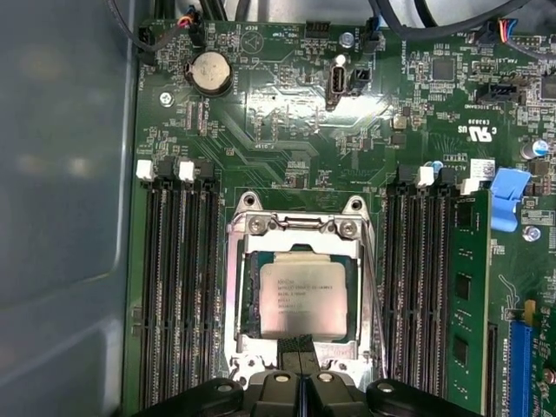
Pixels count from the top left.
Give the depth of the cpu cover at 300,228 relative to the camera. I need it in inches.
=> 6.9 in
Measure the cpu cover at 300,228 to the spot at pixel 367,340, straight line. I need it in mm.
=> 68 mm
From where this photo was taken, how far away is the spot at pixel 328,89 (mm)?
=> 177 mm
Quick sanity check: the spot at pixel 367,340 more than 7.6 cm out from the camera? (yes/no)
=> yes
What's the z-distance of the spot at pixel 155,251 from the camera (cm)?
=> 17.9 cm
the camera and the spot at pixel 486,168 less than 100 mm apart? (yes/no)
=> no
